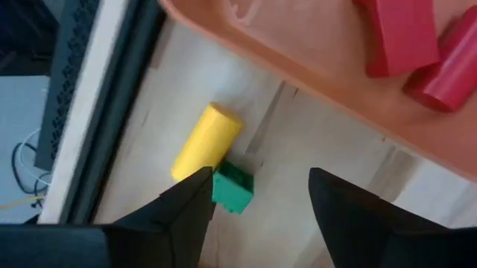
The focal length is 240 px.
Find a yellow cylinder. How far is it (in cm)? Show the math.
Location: (219, 126)
Endpoints: (189, 137), (223, 157)
Apparent span = √((223 − 189)² + (157 − 137)²) = 39 px
Physical span ≈ 2.8 cm
Distance = focal length × physical span ÷ apparent span = 240 × 2.8 ÷ 39 = 17.2 cm
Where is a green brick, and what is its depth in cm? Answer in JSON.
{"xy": [232, 192], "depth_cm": 17.5}
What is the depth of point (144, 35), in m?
0.17
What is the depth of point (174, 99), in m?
0.19
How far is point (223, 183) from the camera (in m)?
0.17
